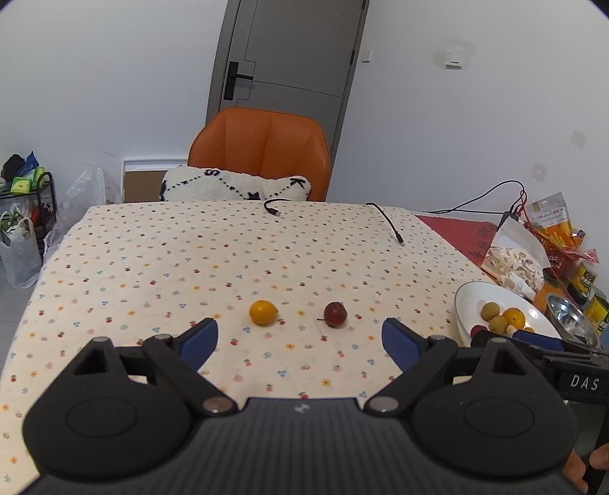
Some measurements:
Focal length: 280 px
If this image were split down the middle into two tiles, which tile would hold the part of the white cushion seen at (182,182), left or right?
Left.
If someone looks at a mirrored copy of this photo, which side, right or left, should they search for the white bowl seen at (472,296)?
Left.
